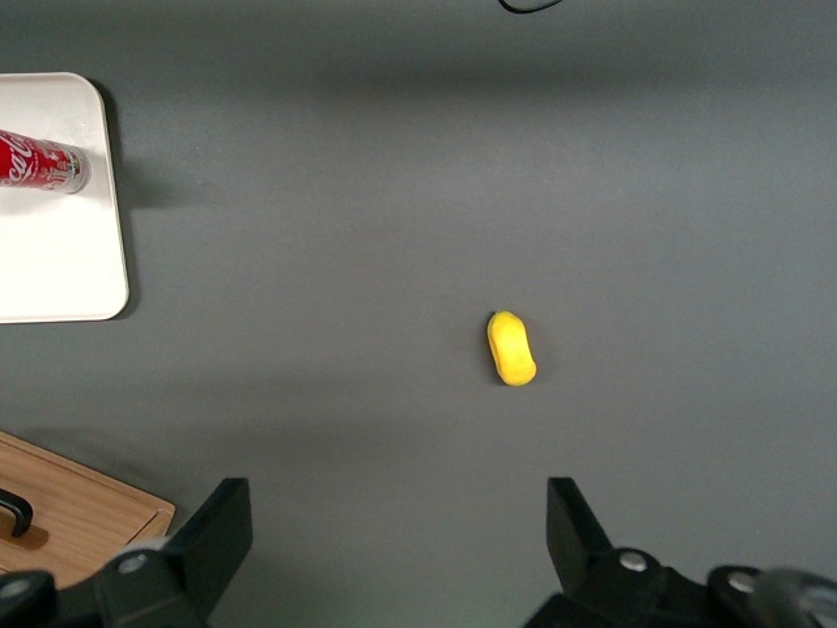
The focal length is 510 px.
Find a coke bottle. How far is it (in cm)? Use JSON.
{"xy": [39, 164], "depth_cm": 48.4}
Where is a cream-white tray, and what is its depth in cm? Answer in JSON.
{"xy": [52, 262], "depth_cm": 57.2}
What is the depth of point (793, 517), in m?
0.64
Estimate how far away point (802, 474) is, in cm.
63.1
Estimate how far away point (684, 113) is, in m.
0.56
